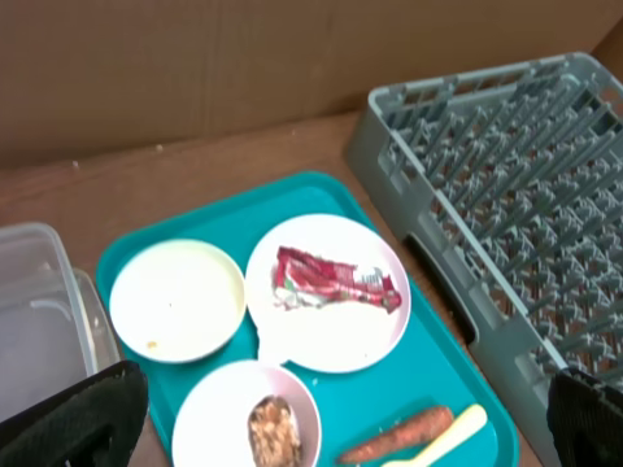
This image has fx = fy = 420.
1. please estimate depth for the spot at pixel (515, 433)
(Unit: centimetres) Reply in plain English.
The spot at pixel (515, 433) appears at a camera distance of 42.5 cm.
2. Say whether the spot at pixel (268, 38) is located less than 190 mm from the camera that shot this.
Nope
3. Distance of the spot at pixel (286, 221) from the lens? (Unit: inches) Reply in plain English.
The z-distance from the camera to the spot at pixel (286, 221) is 19.7 in.
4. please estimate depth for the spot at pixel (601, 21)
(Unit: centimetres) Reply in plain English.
The spot at pixel (601, 21) sits 72.0 cm from the camera.
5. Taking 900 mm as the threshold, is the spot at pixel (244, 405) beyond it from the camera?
Nope
